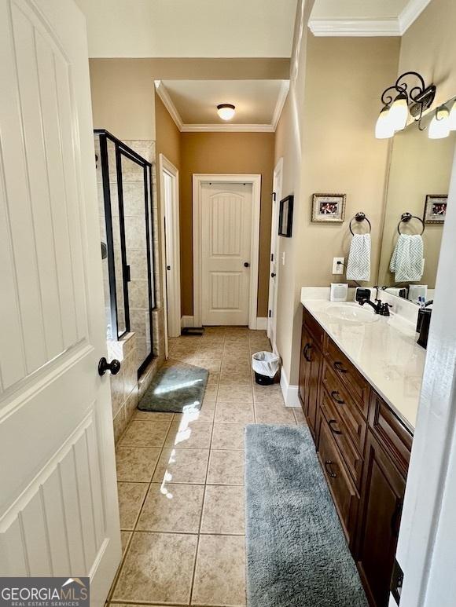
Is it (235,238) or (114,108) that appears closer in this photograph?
(114,108)

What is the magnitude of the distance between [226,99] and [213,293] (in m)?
2.36

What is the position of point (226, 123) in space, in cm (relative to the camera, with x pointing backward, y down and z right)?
(-400, -222, -1)

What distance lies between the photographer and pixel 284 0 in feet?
7.90

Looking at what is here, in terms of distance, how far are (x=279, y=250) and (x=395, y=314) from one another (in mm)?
1631

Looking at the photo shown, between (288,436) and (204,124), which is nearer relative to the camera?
(288,436)

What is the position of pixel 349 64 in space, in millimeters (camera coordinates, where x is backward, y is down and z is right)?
(-2137, -1569, 798)

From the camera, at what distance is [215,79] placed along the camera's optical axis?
286cm

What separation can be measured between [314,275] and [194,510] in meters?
1.69

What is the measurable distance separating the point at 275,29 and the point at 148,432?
3271 millimetres

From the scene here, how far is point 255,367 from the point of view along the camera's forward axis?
119 inches

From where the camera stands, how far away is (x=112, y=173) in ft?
8.08

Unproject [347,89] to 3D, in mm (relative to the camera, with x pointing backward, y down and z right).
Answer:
(-2164, -1422, 792)

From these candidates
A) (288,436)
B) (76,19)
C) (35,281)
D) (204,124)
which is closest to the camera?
(35,281)

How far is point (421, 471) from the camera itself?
44 cm

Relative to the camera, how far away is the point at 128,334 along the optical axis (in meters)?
2.51

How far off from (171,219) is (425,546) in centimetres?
391

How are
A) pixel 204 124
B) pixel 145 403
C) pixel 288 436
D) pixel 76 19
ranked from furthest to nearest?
pixel 204 124, pixel 145 403, pixel 288 436, pixel 76 19

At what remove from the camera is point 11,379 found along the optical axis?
700 millimetres

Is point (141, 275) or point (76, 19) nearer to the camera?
point (76, 19)

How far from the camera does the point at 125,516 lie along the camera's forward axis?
5.37ft

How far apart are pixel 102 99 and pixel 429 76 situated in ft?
8.25

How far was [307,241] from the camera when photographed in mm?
2381
